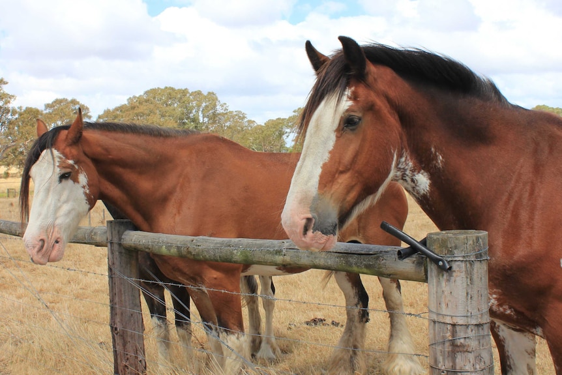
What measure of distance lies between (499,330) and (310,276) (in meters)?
5.49

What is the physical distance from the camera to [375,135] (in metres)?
2.15

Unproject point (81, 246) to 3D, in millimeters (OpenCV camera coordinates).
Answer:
(-4880, 1433, 10906)

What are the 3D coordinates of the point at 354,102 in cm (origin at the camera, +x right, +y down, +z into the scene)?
(35, -40, 213)

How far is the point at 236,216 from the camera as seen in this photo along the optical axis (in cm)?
416

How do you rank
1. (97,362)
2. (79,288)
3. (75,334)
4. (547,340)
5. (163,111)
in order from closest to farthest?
1. (547,340)
2. (97,362)
3. (75,334)
4. (79,288)
5. (163,111)

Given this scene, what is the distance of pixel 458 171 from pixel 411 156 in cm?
25

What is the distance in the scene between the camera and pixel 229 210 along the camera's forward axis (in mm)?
4129

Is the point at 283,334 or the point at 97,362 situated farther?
the point at 283,334

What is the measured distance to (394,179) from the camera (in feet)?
7.78

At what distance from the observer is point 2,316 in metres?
5.57

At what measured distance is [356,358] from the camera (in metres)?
4.43

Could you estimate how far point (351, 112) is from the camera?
212cm

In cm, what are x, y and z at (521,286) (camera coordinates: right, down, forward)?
(111, 46, 207)

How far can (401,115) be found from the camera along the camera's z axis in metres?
2.25

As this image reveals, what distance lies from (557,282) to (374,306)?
4400 mm

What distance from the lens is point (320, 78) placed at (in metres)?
2.23

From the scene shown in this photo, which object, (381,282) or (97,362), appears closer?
(97,362)

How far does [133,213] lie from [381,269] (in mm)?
2675

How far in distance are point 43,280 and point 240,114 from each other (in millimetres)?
42922

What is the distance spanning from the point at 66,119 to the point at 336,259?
37447mm

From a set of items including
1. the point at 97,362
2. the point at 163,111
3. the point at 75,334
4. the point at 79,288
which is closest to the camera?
the point at 97,362
